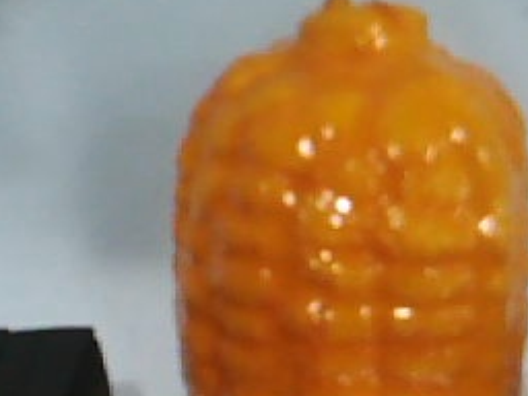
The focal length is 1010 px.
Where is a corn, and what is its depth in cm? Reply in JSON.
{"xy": [355, 227], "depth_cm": 10.8}
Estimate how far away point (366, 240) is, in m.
0.11
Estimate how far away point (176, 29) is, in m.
0.15
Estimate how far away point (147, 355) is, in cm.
15.5
